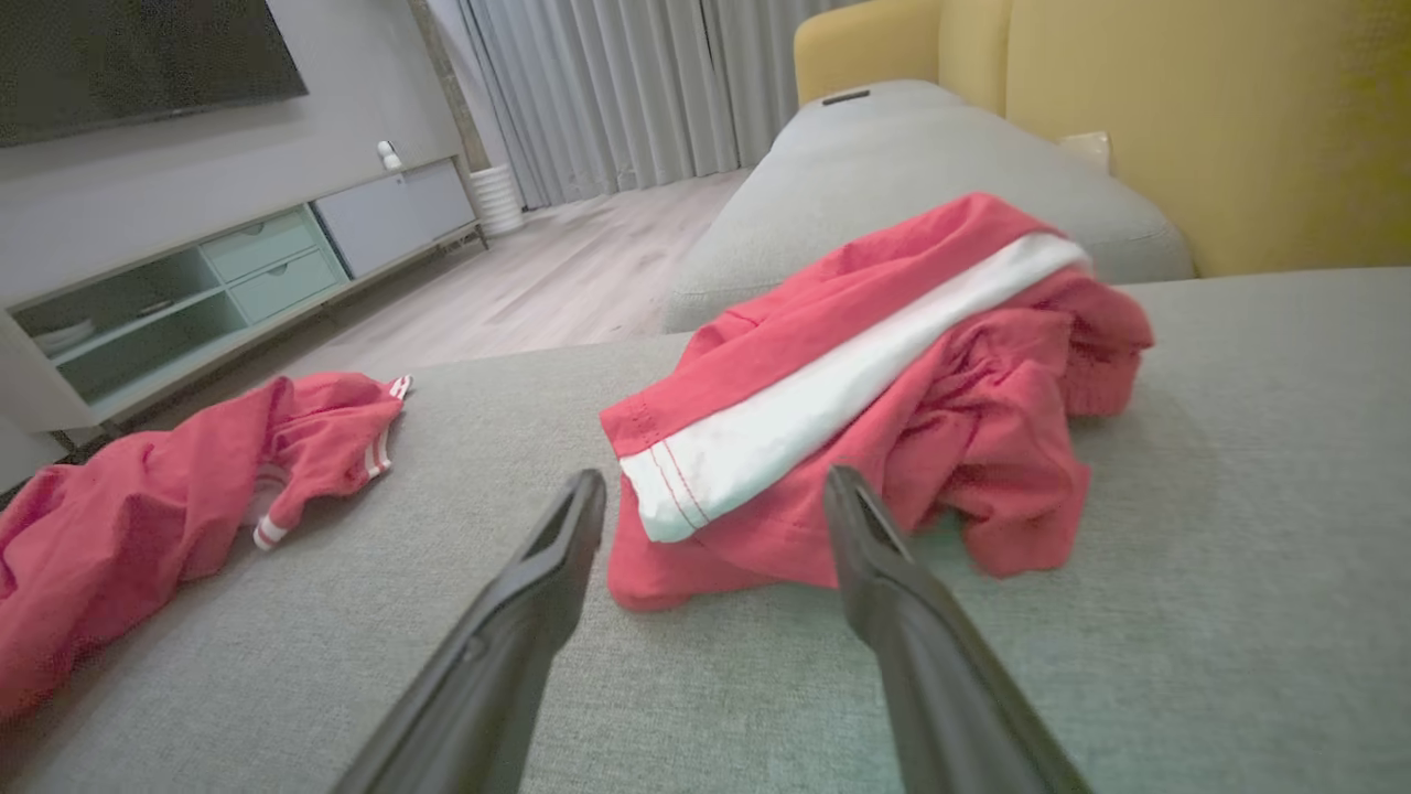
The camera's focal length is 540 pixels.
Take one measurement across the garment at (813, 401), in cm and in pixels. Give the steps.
Real size ≈ 19.8 cm
Opposite edges: (602, 422), (1136, 370)
Apparent size = √((1136 - 602)² + (422 - 370)²) = 537 px
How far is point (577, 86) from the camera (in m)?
3.381
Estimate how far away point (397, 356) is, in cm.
175.1
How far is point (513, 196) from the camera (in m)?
3.247
